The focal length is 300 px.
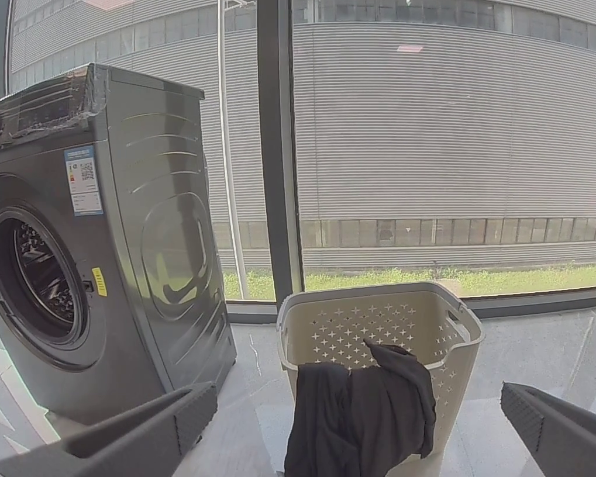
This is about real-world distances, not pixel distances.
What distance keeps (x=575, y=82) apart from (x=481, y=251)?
0.781 meters

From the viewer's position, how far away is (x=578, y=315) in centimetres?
93.9

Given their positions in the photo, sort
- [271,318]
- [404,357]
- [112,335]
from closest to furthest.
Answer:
[404,357] → [112,335] → [271,318]

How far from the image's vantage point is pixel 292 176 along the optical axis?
102.0 centimetres

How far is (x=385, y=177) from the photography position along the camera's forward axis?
1022 mm

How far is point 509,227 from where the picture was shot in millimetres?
1006

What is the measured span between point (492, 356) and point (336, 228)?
0.725 metres

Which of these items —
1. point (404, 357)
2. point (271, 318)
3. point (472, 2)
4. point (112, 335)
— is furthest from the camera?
point (271, 318)

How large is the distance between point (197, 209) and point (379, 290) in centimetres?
50.3

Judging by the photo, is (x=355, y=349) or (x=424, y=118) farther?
(x=424, y=118)

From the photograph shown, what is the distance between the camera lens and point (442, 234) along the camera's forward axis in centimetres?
106.0

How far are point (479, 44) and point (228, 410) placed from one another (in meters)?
1.412

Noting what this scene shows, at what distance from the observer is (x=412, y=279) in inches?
44.94

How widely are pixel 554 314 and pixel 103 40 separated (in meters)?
2.183

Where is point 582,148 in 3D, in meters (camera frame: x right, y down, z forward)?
(1.102, -0.360, 0.844)

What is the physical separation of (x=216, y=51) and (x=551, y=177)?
52.55 inches

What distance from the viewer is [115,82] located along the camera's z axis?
0.453m

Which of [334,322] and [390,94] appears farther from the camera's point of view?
[390,94]

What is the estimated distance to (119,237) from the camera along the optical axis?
500mm

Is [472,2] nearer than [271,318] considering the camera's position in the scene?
Yes

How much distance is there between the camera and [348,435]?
0.459 m

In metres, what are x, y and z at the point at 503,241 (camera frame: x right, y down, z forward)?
(0.808, 0.013, 1.028)

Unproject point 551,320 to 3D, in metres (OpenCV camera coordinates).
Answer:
(1.026, 0.351, 0.955)
